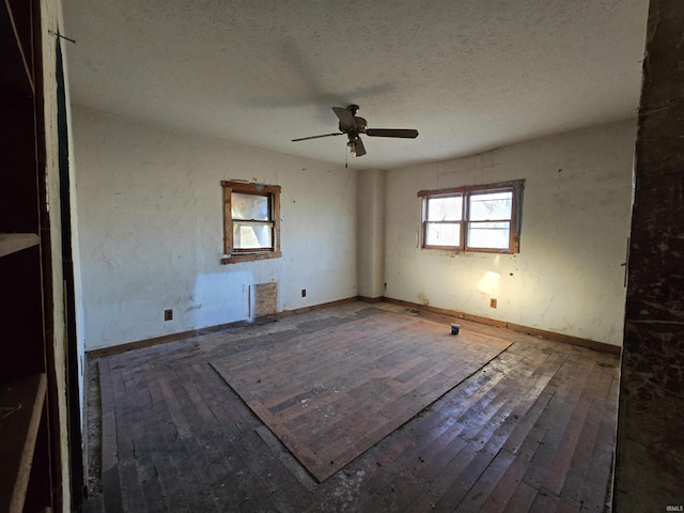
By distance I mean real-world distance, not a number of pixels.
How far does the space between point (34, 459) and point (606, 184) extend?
4.64 m

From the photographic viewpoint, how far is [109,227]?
3148 millimetres

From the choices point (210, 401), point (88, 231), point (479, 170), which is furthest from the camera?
point (479, 170)

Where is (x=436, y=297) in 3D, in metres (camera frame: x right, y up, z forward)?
(1.59, -0.69, 4.93)

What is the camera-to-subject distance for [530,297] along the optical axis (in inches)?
154

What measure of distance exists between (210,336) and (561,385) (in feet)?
12.5

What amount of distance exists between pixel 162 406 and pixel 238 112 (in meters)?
2.72

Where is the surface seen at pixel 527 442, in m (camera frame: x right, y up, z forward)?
(1.20, -1.21, 1.90)

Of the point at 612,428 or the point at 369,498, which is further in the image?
the point at 612,428

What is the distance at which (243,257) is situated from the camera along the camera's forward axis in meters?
4.14

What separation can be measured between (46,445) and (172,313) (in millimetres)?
3328

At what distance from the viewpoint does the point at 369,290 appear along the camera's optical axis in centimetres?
567

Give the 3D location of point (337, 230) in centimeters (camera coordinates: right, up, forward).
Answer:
(-9, 48, 539)

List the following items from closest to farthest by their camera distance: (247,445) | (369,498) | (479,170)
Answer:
(369,498), (247,445), (479,170)

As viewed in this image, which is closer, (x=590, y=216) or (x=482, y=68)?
(x=482, y=68)

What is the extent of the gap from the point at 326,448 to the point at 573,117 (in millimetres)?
3838

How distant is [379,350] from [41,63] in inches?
129

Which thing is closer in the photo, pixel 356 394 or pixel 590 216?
pixel 356 394

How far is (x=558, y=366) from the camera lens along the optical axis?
9.84ft

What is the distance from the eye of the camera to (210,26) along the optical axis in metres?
1.78

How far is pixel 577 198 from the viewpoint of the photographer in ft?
11.5

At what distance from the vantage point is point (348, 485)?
62.0 inches

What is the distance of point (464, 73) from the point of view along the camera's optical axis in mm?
2240
